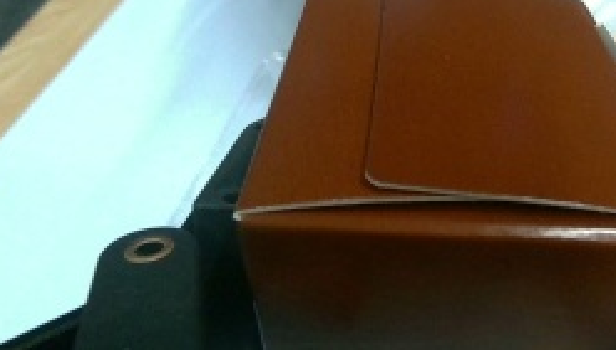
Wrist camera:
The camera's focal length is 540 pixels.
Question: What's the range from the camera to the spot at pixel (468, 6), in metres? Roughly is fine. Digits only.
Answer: 0.10

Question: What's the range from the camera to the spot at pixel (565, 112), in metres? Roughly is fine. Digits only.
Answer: 0.08

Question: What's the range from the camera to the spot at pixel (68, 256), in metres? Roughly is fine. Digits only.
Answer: 0.32

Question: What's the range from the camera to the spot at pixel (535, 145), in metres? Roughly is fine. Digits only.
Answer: 0.07

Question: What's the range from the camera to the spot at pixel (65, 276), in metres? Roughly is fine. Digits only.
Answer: 0.31

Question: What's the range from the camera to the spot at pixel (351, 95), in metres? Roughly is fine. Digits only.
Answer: 0.08

